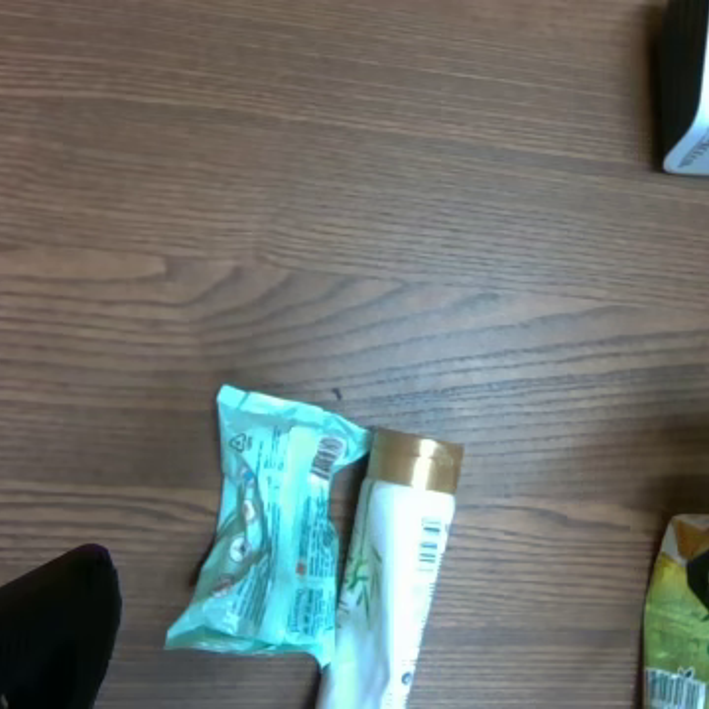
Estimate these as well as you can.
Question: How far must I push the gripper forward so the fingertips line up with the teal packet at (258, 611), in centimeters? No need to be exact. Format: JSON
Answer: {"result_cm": 15}

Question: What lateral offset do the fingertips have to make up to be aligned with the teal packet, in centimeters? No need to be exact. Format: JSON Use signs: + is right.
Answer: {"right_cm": -9}

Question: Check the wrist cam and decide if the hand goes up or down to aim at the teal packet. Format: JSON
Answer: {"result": "down"}

